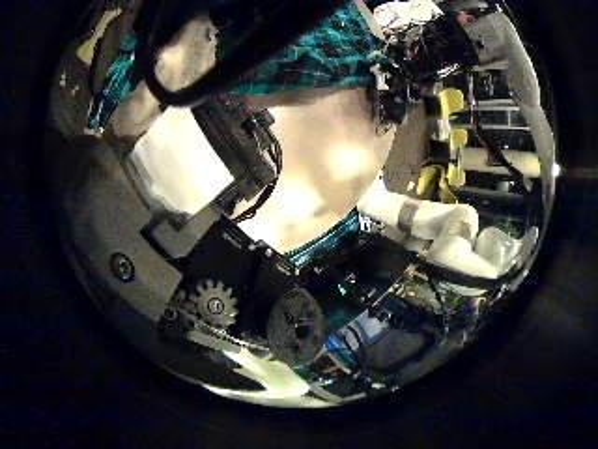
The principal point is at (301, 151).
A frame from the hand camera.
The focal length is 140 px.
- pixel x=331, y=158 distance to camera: 26.5 cm.
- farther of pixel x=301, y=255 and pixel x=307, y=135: Pixel x=301, y=255.
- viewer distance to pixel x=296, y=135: 23.2 cm.
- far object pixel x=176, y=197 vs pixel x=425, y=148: Pixel x=425, y=148.
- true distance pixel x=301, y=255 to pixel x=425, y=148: 295.6 cm.
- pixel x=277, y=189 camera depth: 22.1 cm.
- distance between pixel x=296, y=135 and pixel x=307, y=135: 2.1 cm.
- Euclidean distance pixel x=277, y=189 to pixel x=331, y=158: 11.6 cm.
